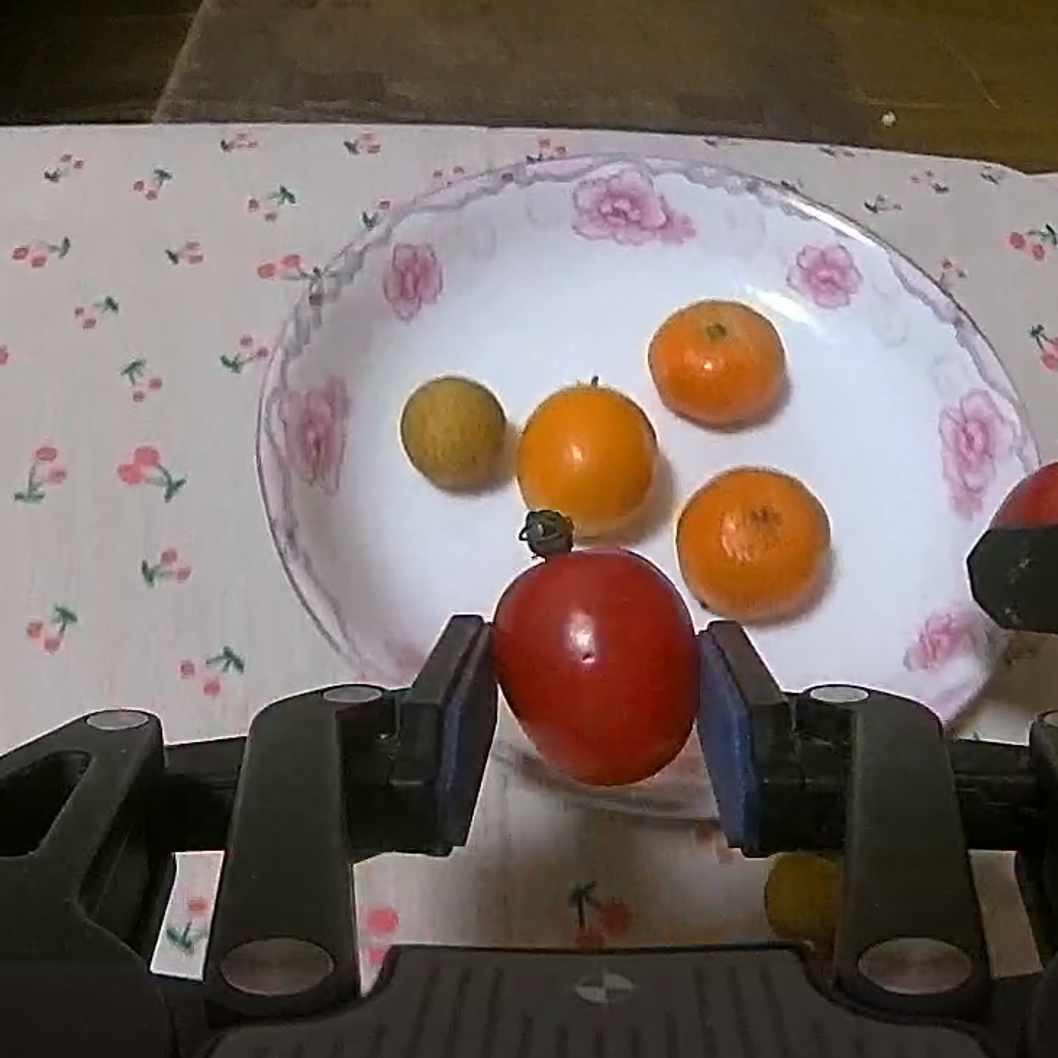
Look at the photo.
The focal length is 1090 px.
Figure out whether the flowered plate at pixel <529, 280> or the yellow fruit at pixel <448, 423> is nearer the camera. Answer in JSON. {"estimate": "yellow fruit"}
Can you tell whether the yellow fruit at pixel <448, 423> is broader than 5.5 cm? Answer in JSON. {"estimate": false}
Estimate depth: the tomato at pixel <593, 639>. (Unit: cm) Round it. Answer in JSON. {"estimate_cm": 15}
